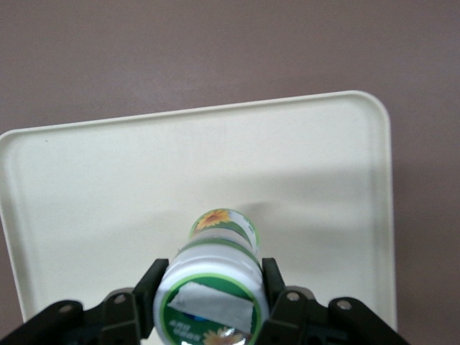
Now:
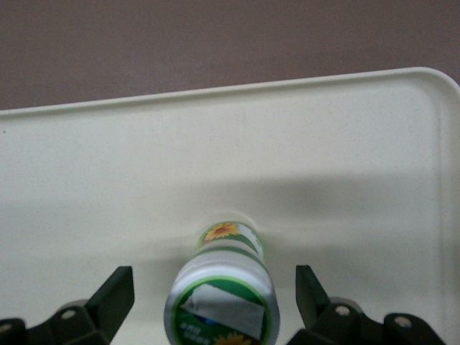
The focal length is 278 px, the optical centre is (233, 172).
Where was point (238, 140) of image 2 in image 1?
[221, 145]
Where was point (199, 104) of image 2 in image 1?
[191, 119]
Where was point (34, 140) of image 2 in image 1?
[69, 147]
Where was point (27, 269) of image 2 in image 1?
[65, 244]
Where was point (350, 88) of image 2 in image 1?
[304, 105]
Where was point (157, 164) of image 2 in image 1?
[160, 164]
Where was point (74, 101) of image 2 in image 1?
[97, 117]
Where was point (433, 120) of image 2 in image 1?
[366, 129]
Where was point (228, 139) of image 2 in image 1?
[214, 145]
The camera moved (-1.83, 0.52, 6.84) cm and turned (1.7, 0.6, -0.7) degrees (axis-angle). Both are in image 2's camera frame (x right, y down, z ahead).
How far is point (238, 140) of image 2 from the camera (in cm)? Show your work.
In image 1: (221, 145)
Lens distortion: small
With the camera's turn undone = (221, 145) rotated by (-1.7, -0.6, 0.7) degrees = (218, 153)
Parallax in x = 218 - 238 = -20 px
Pixels from centre = 218 - 233 = -15 px
Depth = (focal length * move right - pixels from centre * move ahead) / parallax = (278 * (-1.83) - (-15) * 6.84) / (-20) = (-508.74 - (-102.6)) / (-20) = -406.14 / (-20) = 20.3 cm
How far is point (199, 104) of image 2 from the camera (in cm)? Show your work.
In image 1: (191, 119)
Lens distortion: small
With the camera's turn undone = (191, 119) rotated by (-1.7, -0.6, 0.7) degrees = (189, 127)
Parallax in y = 127 - 104 = 23 px
Pixels from centre = 127 - 172 = -45 px
Depth = (focal length * move down - pixels from centre * move ahead) / parallax = (278 * 0.52 - (-45) * 6.84) / 23 = (144.56 - (-307.8)) / 23 = 452.36 / 23 = 19.7 cm
